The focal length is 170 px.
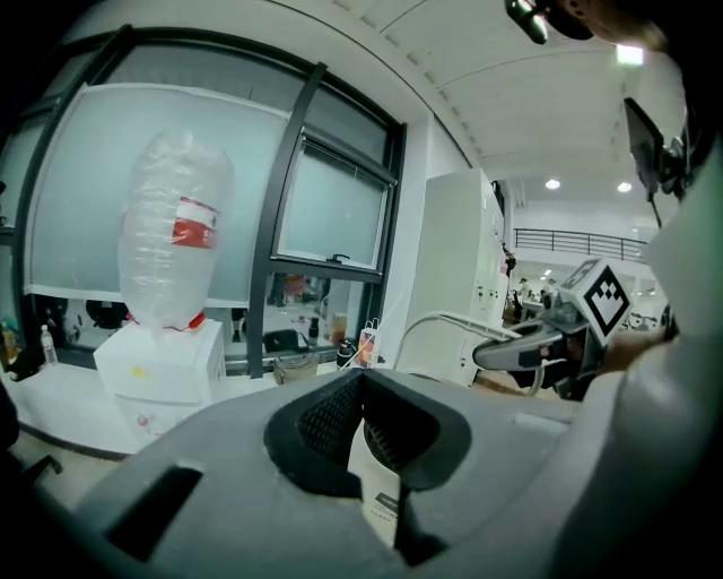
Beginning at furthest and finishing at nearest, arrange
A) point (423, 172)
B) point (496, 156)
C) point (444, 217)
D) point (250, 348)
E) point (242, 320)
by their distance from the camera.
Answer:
point (496, 156) → point (423, 172) → point (444, 217) → point (242, 320) → point (250, 348)

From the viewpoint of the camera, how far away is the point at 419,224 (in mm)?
1183

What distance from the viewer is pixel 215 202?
316 millimetres

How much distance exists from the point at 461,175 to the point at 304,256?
1168 mm

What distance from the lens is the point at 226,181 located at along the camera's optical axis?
12.91 inches

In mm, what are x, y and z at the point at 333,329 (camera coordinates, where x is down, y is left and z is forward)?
(384, 251, 1483)

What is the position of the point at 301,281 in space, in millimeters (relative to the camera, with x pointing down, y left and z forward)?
(-41, 434, 1176)

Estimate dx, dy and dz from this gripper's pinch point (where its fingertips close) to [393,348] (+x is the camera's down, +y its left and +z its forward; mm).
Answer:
(438, -242, 1178)

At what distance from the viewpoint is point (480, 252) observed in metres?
0.882

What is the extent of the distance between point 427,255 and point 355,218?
0.590m

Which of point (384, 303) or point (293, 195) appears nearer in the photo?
point (293, 195)

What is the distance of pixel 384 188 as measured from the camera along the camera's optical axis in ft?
4.372

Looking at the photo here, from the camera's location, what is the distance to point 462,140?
4.732ft

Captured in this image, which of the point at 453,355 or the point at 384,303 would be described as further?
the point at 384,303

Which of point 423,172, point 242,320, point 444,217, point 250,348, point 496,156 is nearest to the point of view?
point 250,348

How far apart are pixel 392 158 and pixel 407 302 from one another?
1.329m

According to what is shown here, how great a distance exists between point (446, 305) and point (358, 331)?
87.3 centimetres

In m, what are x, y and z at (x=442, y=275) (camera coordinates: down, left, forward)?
(-0.073, -0.513, 1.029)

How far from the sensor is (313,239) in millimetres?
1053

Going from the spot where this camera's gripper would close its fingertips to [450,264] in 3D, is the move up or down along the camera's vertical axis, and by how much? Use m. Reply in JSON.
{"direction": "up", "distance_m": 0.195}

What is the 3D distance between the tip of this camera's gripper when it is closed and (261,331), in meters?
0.948

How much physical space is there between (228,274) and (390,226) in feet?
3.892

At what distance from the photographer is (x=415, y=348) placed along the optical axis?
1.138 metres

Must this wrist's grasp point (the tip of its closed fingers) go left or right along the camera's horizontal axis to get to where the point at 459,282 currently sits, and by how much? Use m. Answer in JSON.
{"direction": "right", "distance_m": 0.575}

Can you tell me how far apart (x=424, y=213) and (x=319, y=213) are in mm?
747

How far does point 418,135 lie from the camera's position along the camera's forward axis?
3.907ft

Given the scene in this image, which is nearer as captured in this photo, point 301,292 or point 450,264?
point 450,264
